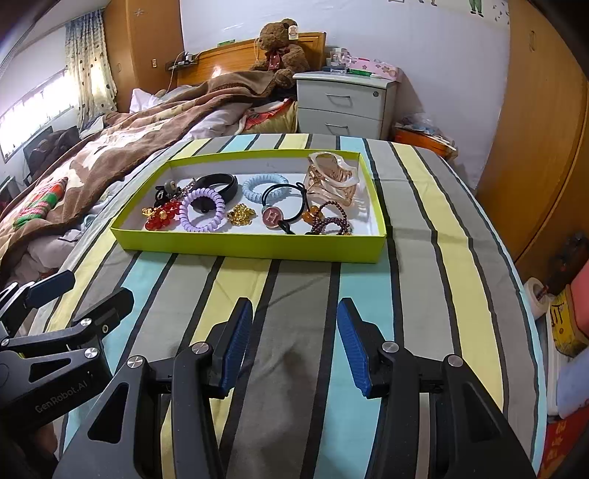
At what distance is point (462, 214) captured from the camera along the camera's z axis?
0.236m

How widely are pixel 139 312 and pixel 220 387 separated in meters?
0.150

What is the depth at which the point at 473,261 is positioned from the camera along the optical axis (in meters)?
0.184

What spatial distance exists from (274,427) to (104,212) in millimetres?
374

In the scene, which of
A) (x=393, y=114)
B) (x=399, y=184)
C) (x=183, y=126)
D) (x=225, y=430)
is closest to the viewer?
(x=225, y=430)

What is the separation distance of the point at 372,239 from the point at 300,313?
7.8cm

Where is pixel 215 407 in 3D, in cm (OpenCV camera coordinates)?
(-5.1, 10.8, 11.1)

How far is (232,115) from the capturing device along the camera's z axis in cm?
76.6

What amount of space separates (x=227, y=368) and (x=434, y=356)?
145mm

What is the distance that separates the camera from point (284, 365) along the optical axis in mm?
134

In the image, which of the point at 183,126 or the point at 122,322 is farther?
the point at 183,126

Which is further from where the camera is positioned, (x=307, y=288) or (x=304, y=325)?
(x=307, y=288)

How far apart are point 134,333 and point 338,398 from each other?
0.167m

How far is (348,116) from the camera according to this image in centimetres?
84.6

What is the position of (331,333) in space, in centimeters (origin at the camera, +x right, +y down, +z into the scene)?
(2.6, 6.6, 15.0)

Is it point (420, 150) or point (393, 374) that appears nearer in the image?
point (393, 374)

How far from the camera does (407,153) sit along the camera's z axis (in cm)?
36.1

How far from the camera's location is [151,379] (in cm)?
5.9

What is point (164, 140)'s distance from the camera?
648 millimetres

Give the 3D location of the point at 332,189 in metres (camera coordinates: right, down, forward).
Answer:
(0.038, -0.050, 0.219)

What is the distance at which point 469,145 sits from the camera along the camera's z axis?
3.104 ft

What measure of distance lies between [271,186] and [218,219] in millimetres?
70

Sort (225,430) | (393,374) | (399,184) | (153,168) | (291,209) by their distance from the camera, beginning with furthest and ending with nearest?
(153,168) > (399,184) > (291,209) > (225,430) > (393,374)
